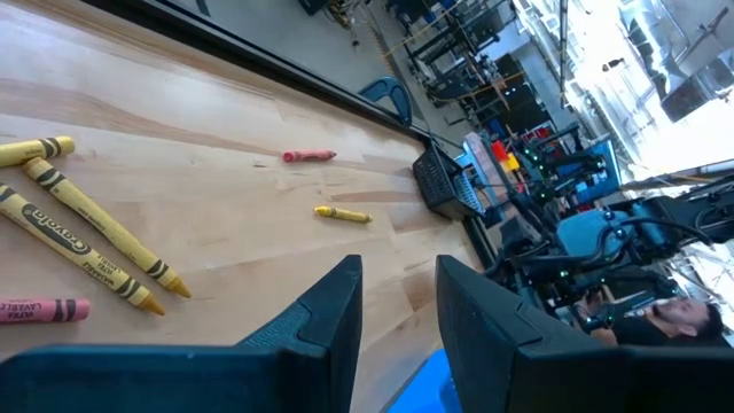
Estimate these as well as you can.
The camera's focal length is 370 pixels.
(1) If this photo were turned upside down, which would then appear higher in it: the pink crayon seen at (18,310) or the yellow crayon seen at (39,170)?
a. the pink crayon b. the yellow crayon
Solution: a. the pink crayon
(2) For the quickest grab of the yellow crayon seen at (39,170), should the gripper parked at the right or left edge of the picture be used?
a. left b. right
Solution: a. left
